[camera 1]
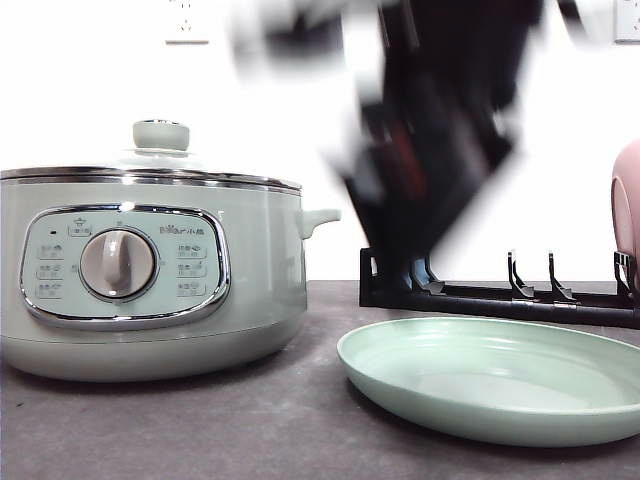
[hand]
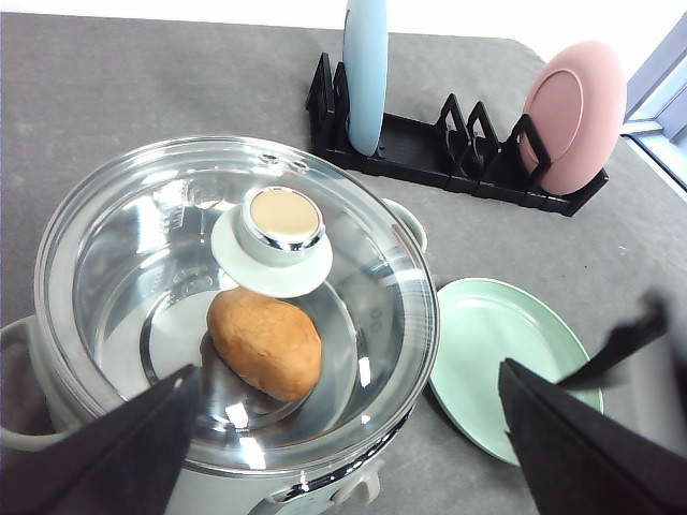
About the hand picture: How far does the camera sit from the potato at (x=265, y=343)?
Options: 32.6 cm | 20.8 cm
32.6 cm
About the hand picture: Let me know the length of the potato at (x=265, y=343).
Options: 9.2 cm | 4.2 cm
9.2 cm
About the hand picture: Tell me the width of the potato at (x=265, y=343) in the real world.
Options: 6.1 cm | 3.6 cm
6.1 cm
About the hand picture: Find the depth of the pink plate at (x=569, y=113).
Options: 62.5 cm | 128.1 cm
62.5 cm
